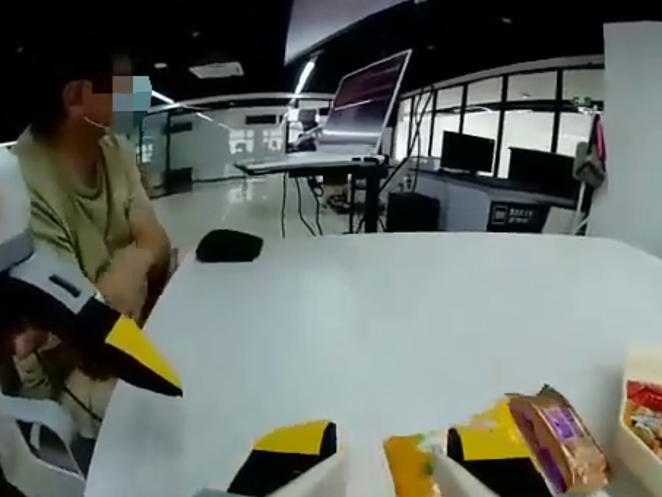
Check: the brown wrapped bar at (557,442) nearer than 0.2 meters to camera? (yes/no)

yes

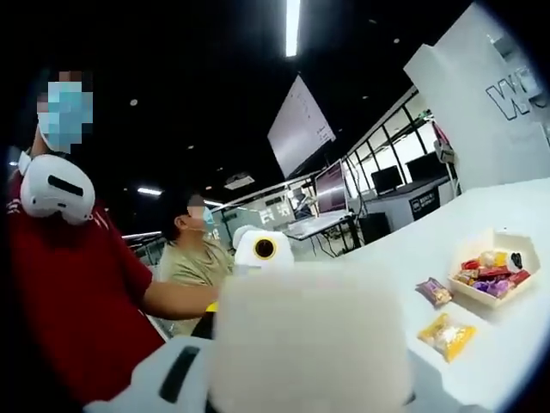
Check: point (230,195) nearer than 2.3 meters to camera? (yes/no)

no

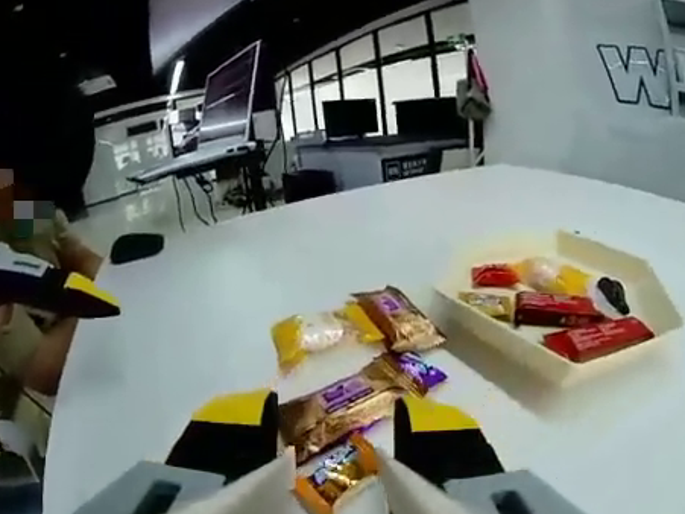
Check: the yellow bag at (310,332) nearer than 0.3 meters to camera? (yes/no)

yes

